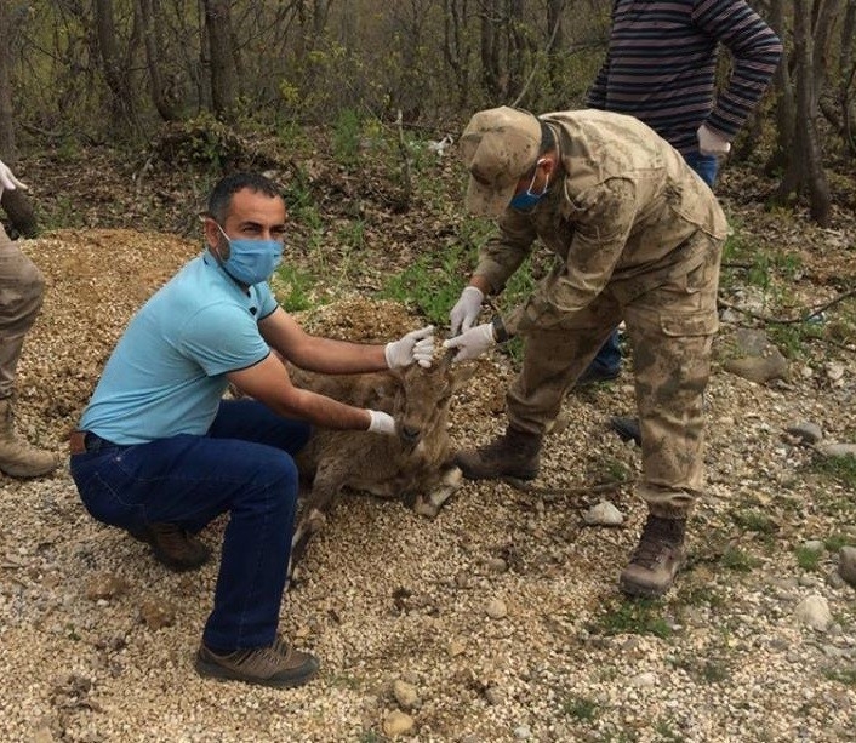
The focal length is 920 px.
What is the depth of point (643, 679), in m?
3.379
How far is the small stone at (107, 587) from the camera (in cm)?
373.8
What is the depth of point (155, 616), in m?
3.623
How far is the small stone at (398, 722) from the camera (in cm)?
316.8
